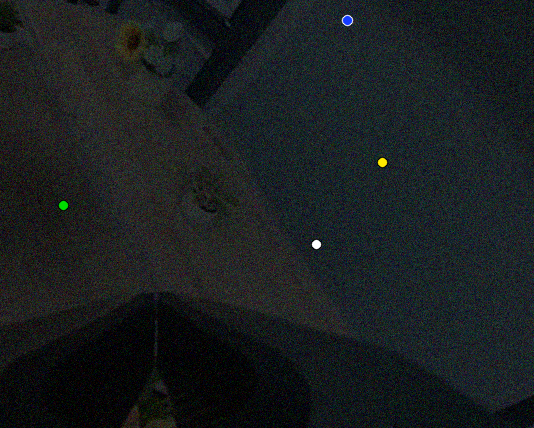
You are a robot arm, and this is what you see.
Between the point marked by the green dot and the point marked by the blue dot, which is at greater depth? the point marked by the blue dot
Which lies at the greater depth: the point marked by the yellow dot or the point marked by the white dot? the point marked by the white dot
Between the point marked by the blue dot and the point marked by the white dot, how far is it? 74.9 centimetres
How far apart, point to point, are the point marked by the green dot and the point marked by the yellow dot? 84.4 centimetres
